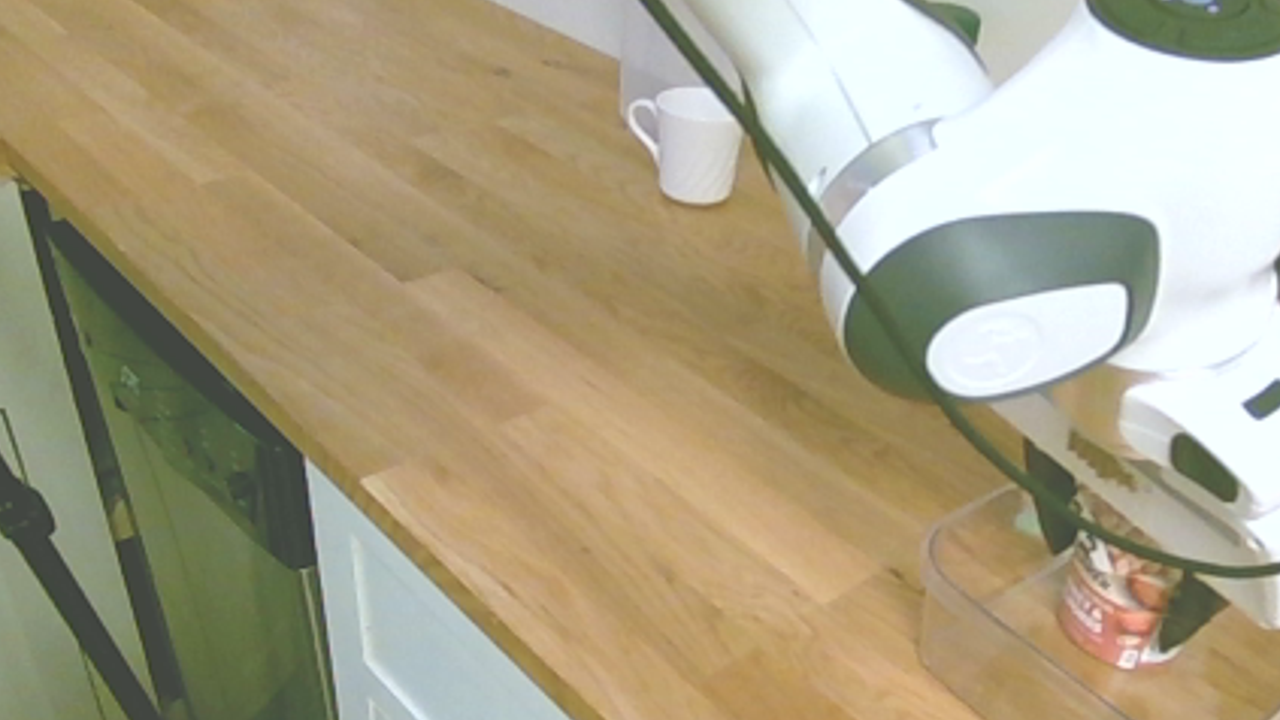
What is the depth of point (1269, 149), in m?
0.375
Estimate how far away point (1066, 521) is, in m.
0.633
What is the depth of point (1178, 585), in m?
0.556
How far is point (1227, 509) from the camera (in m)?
0.463
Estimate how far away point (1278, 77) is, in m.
0.363
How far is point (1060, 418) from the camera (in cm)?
55.6
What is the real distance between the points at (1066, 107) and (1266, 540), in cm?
19.2
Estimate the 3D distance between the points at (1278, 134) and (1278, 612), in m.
0.203
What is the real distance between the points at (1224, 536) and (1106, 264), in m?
0.169
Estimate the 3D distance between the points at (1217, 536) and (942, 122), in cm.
21.9
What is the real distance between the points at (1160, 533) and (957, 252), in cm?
22.1
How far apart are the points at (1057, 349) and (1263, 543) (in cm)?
13.2
